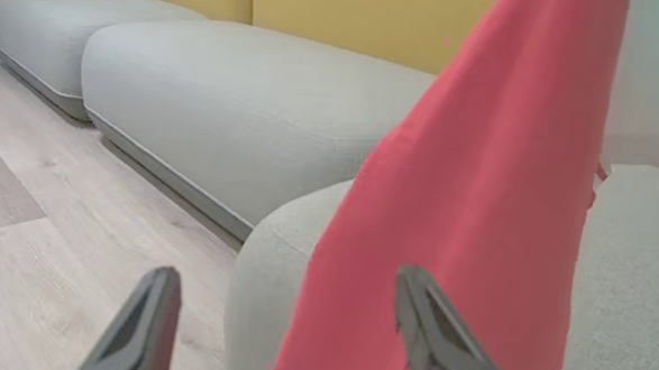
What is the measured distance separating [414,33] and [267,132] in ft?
2.10

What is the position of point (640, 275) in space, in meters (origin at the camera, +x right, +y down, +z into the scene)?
(0.282, 0.082, 0.504)

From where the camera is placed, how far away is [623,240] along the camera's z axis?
0.56 meters

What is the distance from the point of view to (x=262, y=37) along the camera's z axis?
58.04 inches

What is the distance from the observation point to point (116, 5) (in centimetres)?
193.4

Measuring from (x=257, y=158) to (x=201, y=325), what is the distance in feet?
1.05

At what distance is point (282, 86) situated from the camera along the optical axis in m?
1.07

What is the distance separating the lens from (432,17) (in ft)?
4.63

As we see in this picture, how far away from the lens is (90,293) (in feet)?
3.30

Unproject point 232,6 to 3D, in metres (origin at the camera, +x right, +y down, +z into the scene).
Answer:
(-0.358, -0.656, 2.025)

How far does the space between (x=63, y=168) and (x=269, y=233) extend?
1130 mm

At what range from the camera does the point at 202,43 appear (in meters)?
1.38

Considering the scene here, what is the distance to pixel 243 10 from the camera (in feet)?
6.65

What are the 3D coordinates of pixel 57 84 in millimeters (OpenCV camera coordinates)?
(-910, -338, 1798)

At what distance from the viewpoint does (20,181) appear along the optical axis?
1419 mm
